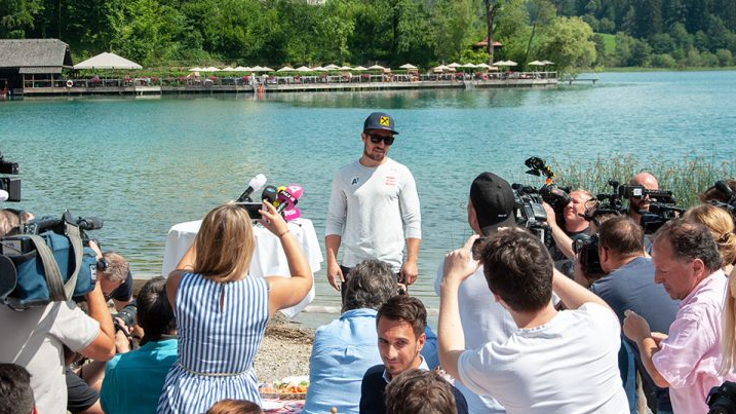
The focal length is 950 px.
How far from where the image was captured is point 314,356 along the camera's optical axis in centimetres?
388

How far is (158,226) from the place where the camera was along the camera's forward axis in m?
16.7

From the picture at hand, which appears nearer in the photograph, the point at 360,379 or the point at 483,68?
the point at 360,379

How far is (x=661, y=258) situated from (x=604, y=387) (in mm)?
1118

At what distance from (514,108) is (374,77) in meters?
22.5

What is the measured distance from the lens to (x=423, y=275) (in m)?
11.7

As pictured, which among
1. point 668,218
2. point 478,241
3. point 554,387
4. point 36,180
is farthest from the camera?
point 36,180

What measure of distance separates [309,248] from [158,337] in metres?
3.89

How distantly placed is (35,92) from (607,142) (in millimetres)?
44436

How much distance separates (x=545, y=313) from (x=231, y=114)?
46.1 metres

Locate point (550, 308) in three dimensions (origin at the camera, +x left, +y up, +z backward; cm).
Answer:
(-53, -30, -276)

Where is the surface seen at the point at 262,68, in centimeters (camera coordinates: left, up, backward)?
(797, 1045, -7162)

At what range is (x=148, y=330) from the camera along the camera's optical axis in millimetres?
3764

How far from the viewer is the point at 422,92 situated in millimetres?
69617

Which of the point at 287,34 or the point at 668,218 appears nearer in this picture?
the point at 668,218

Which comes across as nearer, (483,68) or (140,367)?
(140,367)

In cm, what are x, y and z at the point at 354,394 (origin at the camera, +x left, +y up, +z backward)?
(5, -76, -381)

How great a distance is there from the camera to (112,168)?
1008 inches

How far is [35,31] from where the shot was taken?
74.4m

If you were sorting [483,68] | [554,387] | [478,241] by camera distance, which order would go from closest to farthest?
[554,387] < [478,241] < [483,68]

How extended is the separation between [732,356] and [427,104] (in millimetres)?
53854

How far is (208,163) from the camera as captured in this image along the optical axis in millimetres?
27169

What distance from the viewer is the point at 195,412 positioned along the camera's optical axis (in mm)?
3264
